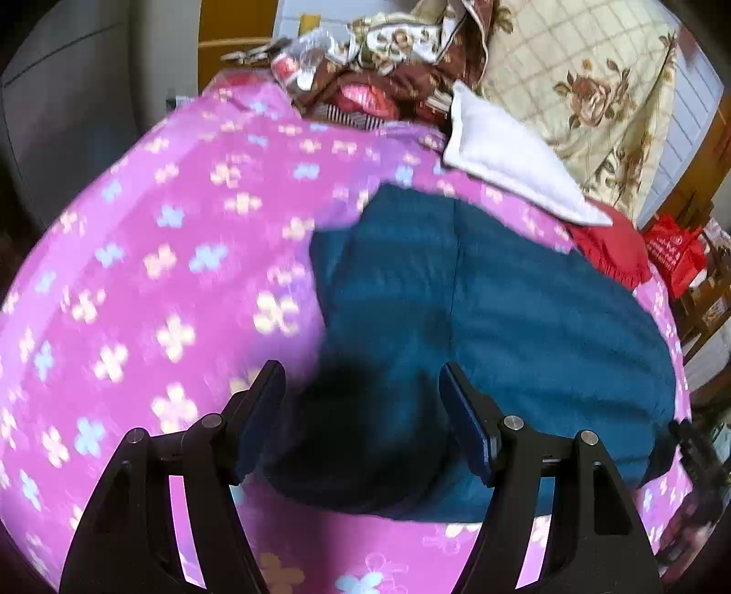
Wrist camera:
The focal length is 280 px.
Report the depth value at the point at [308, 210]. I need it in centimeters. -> approx. 32.5 cm
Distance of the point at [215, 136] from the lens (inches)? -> approx. 14.6 in
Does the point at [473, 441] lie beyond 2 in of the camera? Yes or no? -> yes
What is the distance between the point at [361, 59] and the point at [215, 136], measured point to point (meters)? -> approx. 0.425 m
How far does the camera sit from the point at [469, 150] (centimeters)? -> approx. 45.6 cm
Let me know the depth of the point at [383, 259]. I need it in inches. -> approx. 7.4 in
